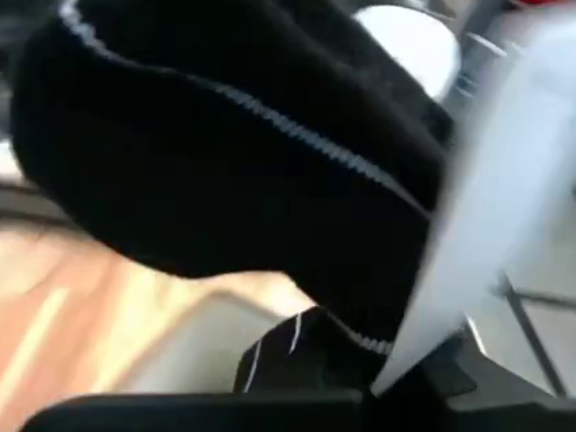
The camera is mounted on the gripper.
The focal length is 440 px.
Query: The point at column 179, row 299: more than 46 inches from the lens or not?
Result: No.
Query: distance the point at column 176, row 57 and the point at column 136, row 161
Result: As the crow flies, the point at column 176, row 57 to the point at column 136, row 161 is 1.7 centimeters.
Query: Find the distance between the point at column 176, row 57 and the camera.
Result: The z-distance from the camera to the point at column 176, row 57 is 6.7 centimeters.
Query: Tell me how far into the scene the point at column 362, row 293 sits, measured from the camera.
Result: The point at column 362, row 293 is at a depth of 7.3 centimeters.
